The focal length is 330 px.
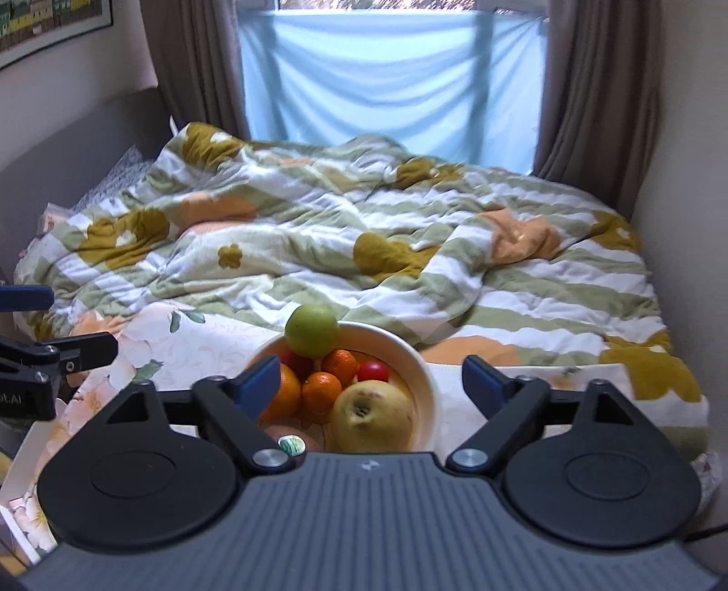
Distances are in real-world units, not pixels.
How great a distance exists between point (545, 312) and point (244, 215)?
78.3cm

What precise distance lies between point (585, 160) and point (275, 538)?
139.0 cm

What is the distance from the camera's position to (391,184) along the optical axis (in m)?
1.029

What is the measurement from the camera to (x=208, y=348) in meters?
0.367

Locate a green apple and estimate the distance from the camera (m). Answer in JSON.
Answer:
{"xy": [311, 331], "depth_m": 0.303}

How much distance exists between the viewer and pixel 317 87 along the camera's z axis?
4.262 ft

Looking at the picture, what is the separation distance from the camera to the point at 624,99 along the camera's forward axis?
2.643ft

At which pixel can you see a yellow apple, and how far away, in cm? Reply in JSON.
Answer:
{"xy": [373, 420], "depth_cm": 24.0}

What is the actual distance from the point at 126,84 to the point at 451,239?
5.146ft

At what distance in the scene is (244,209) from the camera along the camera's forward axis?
2.853ft

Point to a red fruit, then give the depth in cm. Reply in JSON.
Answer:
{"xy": [373, 370], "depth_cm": 31.2}

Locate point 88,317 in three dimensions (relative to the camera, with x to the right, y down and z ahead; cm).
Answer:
(-71.5, 9.6, 64.1)

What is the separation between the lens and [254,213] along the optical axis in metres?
0.880

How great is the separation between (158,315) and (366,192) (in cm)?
73.0

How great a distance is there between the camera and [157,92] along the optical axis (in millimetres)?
1210

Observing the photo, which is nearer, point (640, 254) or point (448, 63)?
point (640, 254)

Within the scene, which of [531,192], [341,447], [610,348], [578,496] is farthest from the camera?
[531,192]

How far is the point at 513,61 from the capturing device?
102.6 cm

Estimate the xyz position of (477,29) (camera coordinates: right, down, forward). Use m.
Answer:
(0.415, -0.952, 0.981)

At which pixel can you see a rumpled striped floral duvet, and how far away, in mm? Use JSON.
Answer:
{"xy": [364, 237], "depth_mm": 733}

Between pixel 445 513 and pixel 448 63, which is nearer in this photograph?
pixel 445 513
